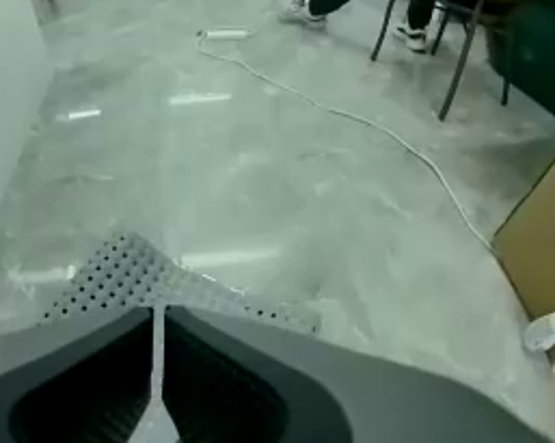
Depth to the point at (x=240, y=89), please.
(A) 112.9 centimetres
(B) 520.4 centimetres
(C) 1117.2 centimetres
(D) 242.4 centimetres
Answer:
(A)
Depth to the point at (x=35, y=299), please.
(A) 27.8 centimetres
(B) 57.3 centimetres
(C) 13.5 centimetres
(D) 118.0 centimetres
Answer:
(B)
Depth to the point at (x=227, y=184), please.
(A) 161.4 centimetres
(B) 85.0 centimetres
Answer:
(B)
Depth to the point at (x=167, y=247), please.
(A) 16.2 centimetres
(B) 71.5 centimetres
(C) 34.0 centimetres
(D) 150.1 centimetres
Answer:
(B)
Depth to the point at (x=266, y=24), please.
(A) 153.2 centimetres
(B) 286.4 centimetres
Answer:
(A)
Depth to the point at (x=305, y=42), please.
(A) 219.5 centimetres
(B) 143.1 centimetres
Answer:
(B)
